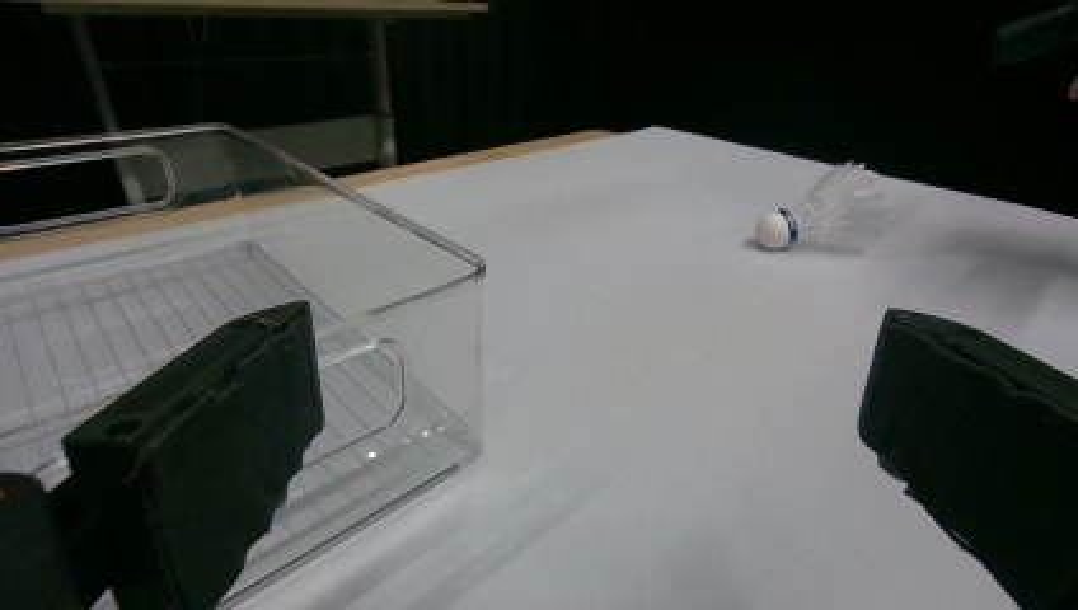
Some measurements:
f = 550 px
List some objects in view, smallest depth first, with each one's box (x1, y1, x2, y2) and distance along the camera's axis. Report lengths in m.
1. clear plastic bin: [0, 125, 483, 605], 0.339 m
2. white shuttlecock: [755, 163, 885, 249], 0.382 m

